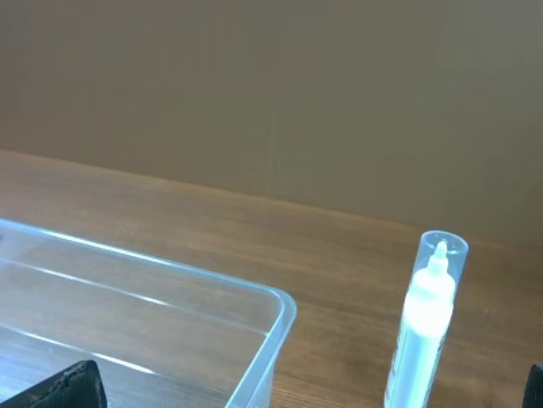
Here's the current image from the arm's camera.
Want the container at (49, 300) closer to the image centre? Push it from which side, right or left?
A) right B) left
B
If air were blown at the bottle at (440, 260) from the photo's middle outward, which way would the bottle at (440, 260) be pushed, left or right?
A) right B) left
A
